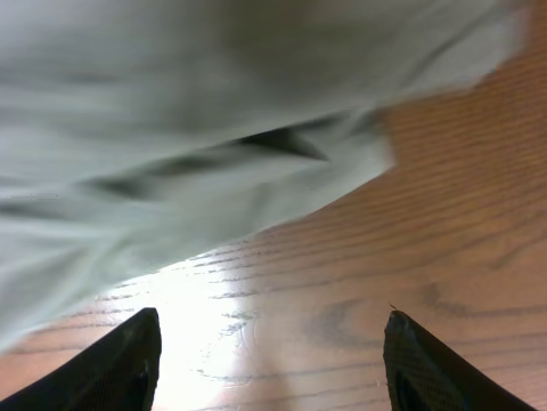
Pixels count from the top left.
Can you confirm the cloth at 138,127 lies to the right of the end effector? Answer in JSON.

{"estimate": false}

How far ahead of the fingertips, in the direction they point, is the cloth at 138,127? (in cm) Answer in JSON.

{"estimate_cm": 13.2}

